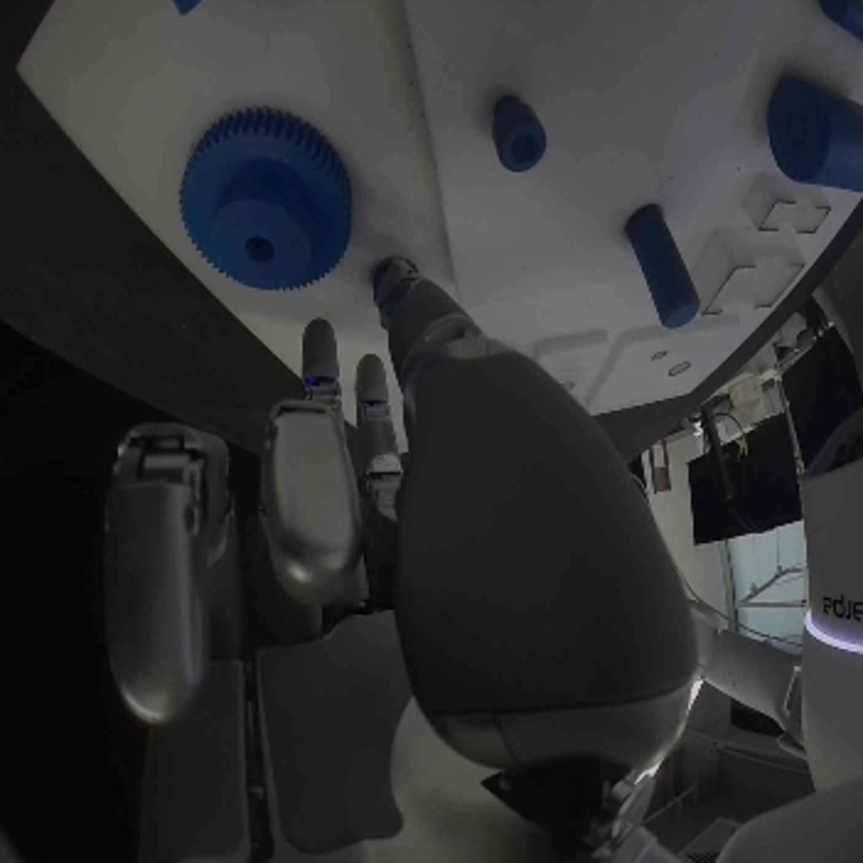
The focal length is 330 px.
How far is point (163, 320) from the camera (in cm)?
14.9
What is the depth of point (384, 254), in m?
0.14
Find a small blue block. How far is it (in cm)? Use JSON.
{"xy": [672, 291], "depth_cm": 9.4}
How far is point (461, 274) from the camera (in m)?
0.13
